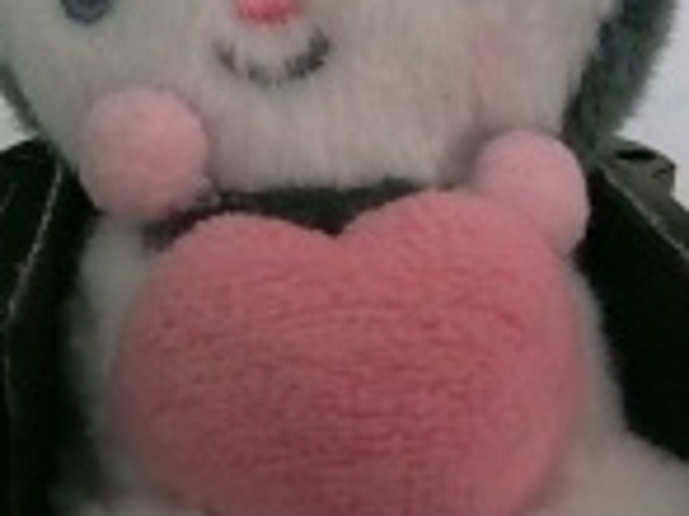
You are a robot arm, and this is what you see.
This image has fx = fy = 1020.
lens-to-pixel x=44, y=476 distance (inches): 3.2
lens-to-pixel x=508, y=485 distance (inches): 2.8
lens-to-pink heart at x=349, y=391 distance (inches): 2.7
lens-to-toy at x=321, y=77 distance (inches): 3.0
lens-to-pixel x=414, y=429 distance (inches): 2.7
